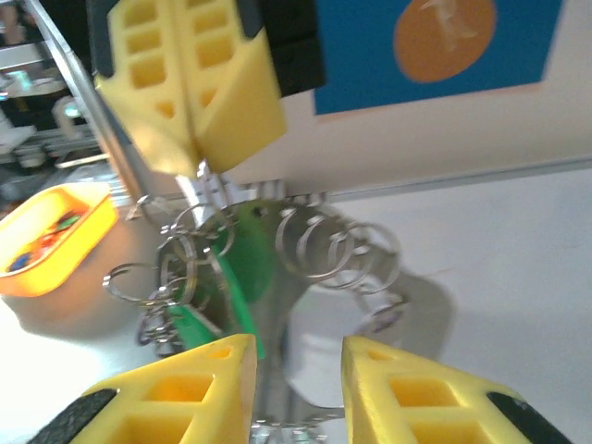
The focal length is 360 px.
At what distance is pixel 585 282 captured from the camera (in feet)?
1.500

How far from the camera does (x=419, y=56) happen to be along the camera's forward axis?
2.000ft

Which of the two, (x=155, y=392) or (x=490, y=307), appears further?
(x=490, y=307)

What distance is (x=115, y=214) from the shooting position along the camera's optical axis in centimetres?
69.6

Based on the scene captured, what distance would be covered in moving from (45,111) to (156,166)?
120.0cm

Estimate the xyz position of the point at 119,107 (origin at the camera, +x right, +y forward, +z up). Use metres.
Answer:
(-0.049, 0.101, 0.032)

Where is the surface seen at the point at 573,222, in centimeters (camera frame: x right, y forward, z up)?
(42.3, 54.4, -0.1)

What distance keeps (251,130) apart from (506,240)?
54.1cm

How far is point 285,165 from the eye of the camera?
0.725 metres

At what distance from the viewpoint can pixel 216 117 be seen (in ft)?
0.309

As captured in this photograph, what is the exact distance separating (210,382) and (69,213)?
782 mm

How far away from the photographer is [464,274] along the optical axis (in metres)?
0.494

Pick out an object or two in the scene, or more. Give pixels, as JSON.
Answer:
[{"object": "green tag", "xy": [239, 264]}, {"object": "keyring", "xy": [235, 290]}]

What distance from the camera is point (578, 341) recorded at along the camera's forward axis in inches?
15.71

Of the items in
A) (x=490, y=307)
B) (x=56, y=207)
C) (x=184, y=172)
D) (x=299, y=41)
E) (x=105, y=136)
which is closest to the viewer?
(x=184, y=172)

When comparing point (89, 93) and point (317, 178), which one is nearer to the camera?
point (89, 93)

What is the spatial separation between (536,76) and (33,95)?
122.7cm

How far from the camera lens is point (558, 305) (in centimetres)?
43.7
